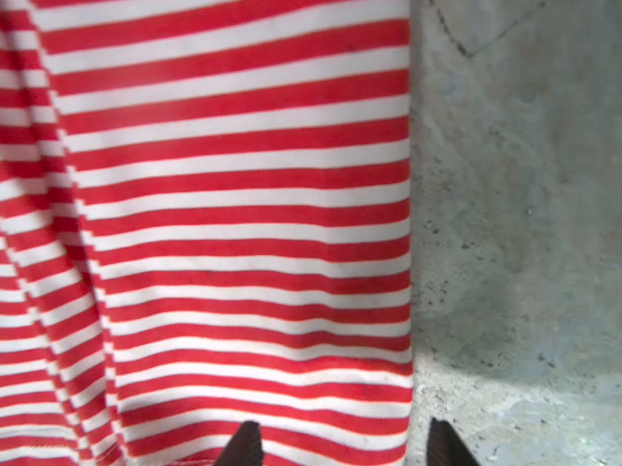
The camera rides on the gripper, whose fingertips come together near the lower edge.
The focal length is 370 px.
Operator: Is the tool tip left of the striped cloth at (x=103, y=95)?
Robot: Nope.
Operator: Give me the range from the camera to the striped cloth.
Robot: 3.9 in.
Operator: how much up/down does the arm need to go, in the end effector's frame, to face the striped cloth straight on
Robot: 2.9 in up.
